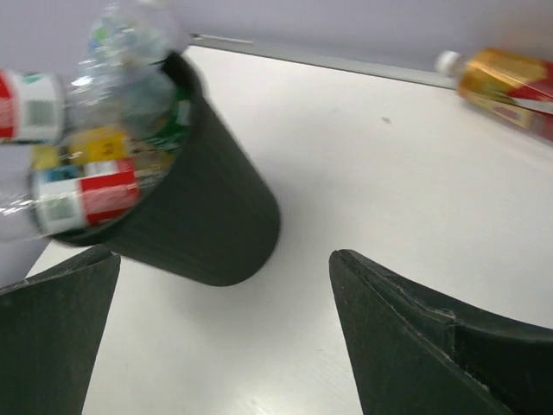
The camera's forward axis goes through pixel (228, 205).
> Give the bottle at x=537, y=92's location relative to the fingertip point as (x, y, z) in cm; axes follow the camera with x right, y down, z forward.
(33.2, -13.9, 24.3)
